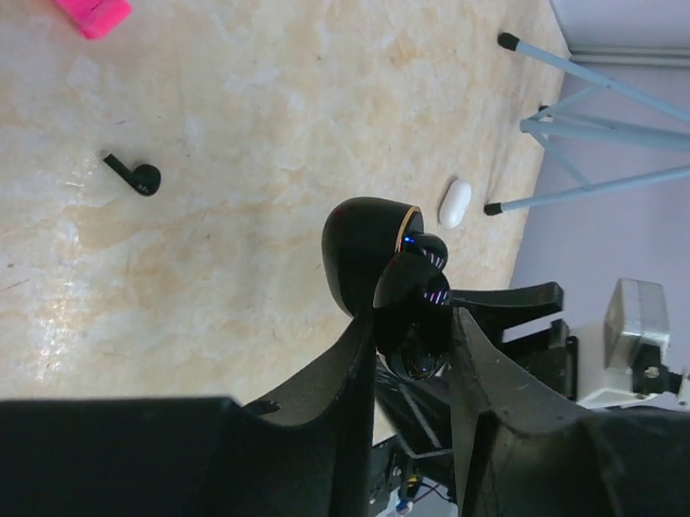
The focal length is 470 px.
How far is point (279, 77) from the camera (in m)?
0.338
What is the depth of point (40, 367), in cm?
25.1
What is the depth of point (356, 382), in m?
0.091
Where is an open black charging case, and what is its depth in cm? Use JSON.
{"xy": [373, 251], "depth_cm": 14.0}
